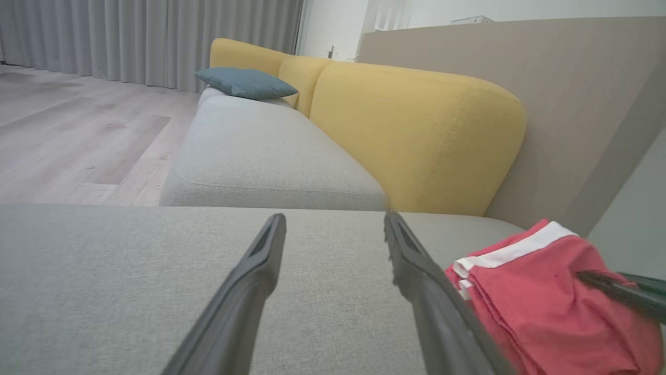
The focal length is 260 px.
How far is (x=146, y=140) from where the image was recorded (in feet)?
4.819

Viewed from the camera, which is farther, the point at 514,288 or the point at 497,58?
the point at 497,58

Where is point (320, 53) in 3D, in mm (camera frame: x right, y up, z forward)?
(-119, 1368, 2372)

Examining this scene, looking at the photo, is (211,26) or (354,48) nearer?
(354,48)

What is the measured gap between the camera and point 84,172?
40.50 inches

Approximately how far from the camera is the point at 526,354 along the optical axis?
8.60 inches

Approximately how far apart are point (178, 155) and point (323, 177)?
0.365 m

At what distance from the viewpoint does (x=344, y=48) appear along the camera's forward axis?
1902 millimetres

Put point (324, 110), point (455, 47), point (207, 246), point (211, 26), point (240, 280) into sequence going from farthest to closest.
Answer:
1. point (211, 26)
2. point (324, 110)
3. point (455, 47)
4. point (207, 246)
5. point (240, 280)

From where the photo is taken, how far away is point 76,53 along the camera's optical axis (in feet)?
8.346

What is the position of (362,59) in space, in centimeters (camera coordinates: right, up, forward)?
(19.8, 92.0, 166.8)

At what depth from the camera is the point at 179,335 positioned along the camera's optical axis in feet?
0.654

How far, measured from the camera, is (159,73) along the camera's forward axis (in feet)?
9.538

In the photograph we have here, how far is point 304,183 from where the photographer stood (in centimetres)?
61.7

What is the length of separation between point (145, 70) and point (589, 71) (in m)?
3.761

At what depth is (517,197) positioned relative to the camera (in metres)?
0.735

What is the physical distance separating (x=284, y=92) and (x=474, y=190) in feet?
4.416

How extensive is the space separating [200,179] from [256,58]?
93.09 inches

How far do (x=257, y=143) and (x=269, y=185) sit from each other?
0.204 meters

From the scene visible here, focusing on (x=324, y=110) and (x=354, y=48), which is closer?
(x=324, y=110)

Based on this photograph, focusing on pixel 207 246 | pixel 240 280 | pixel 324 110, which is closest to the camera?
pixel 240 280

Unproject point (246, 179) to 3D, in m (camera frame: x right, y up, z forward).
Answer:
(-0.191, 0.042, 0.564)

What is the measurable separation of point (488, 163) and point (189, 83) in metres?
3.481
